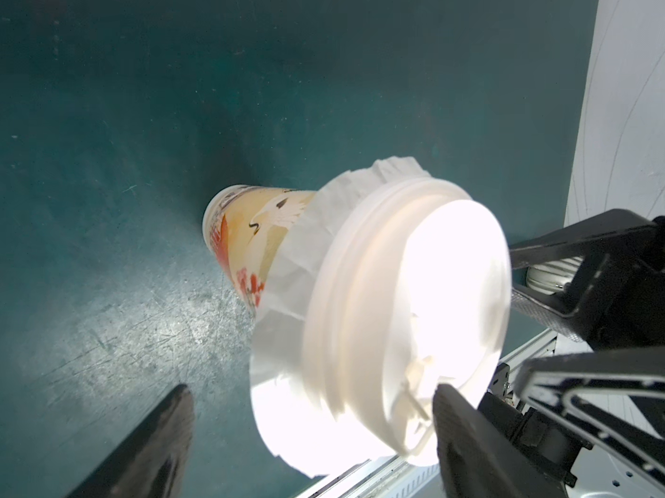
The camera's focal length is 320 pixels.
Of point <282, 410> and point <507, 122>, the lower depth value goes to point <282, 410>.
From the lens, the white domed lid at <403, 307> is about 9.6 cm away.
From the viewpoint of this photo, point <77, 466> is 22.0 cm away.
The white domed lid at <403, 307> lies at a distance from point <77, 466> of about 26.6 cm.
The distance between the lens and point <41, 264> is 18.0 cm.
Point <356, 461> lies at roughly 10.7 cm from the camera.
From the camera's viewpoint, the closer of point <41, 207> and point <660, 191> is point <41, 207>.
